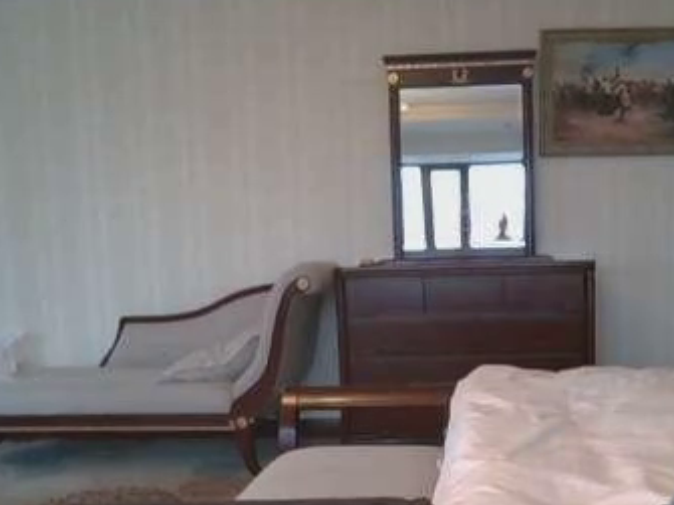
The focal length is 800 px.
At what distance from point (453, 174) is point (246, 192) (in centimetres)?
106.0

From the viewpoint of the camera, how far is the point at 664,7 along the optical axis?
3.885m

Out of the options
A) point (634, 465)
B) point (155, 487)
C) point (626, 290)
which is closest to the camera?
point (634, 465)

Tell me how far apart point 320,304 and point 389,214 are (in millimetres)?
633

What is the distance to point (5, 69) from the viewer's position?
172.84 inches

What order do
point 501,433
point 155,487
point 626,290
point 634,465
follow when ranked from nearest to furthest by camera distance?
point 634,465, point 501,433, point 155,487, point 626,290

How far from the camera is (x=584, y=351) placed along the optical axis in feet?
11.317

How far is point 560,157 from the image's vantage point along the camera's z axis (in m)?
3.960

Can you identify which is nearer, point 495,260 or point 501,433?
point 501,433

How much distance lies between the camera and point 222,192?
4.221 metres

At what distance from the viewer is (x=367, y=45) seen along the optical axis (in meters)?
4.106

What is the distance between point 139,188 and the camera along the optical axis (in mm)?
4287

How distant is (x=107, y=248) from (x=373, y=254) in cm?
137.9

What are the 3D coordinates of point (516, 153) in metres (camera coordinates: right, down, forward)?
(0.894, -0.491, 3.961)

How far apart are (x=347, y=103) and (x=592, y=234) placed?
1.402 m

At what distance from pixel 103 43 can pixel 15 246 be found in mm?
1141

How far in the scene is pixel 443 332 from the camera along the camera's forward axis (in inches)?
139.74

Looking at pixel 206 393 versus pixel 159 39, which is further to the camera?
pixel 159 39

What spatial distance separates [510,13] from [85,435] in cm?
283.3

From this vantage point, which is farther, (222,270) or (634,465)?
(222,270)

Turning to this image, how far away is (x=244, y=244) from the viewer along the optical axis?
4202mm

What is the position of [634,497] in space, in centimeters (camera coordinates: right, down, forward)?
(37.1, 30.6, 93.1)

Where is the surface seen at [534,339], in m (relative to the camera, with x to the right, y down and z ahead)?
(0.885, 0.387, 3.487)
